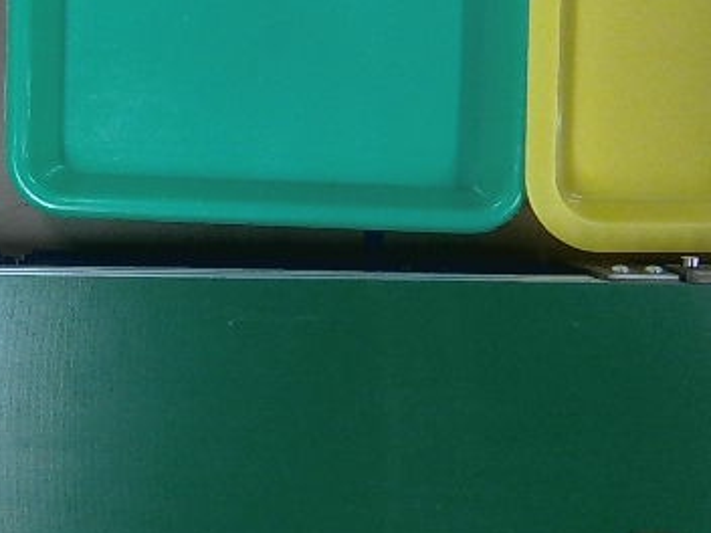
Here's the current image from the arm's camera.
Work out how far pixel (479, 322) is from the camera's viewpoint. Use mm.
about 416mm
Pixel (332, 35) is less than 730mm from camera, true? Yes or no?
yes
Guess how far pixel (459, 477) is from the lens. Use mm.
about 424mm
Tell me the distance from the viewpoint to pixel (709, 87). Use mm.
about 482mm
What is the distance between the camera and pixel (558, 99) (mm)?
about 457mm
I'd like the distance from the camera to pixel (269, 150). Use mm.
about 466mm
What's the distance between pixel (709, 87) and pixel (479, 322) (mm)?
about 179mm
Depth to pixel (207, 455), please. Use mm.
about 413mm
